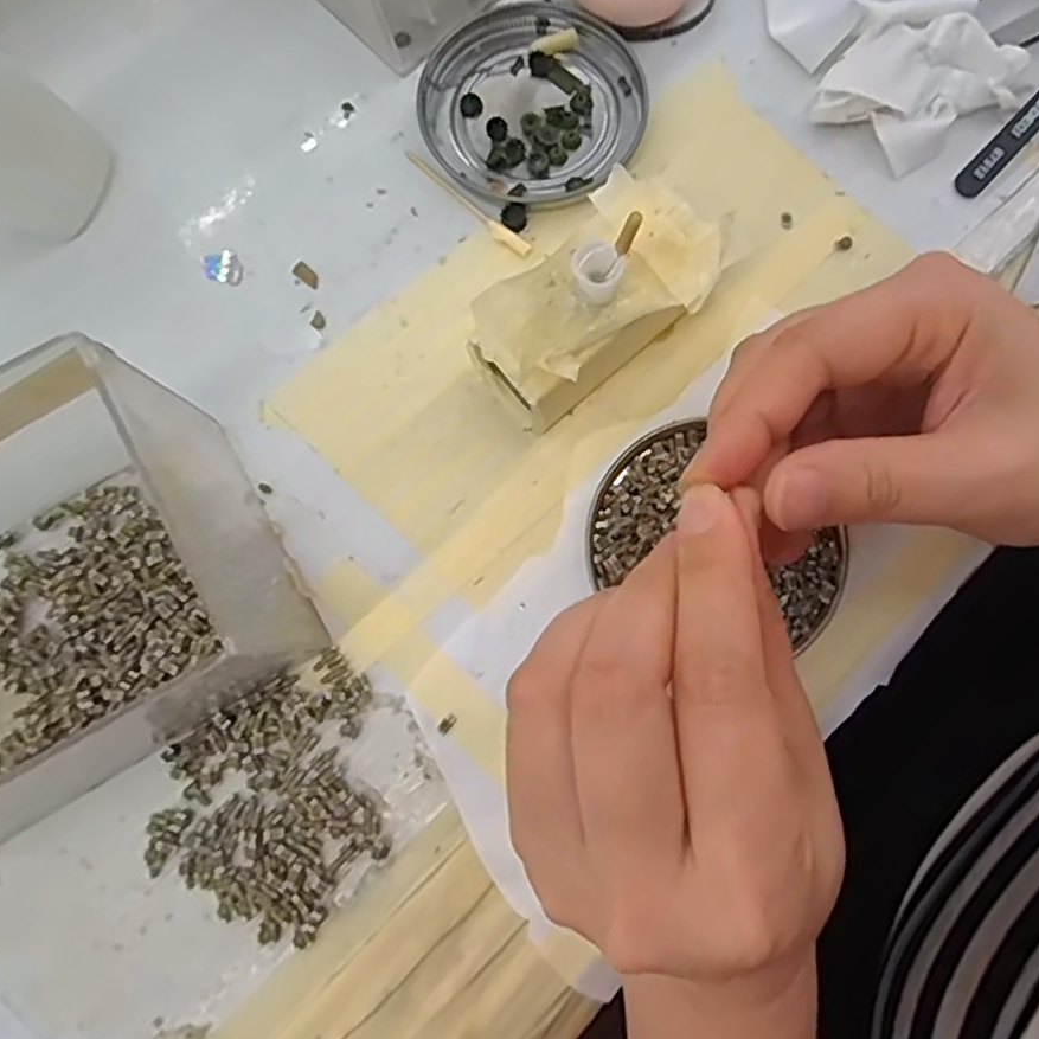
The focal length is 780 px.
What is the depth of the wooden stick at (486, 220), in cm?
27.2
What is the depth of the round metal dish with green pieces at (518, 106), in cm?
28.0
